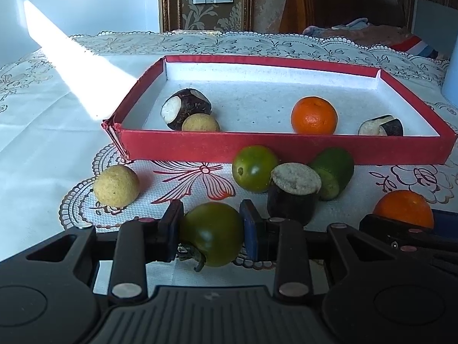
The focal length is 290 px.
- Viewing this image upside down (turned, not mirrored), which side of the dark green tomato near (x=212, y=233) is the tangerine near (x=314, y=115) on, left or right?
[A] right [B] left
- B
- With left and right reversed by mistake, which of the dark green tomato near (x=212, y=233) or the tangerine near (x=314, y=115) would be picked as 'the one on the left'?
[A] the tangerine [B] the dark green tomato
- A
- A time-of-flight sensor at the camera times light round trips. Which gives the longer round trip: the tangerine near (x=314, y=115) or the dark green tomato near (x=212, y=233)?
[A] the tangerine [B] the dark green tomato
- A
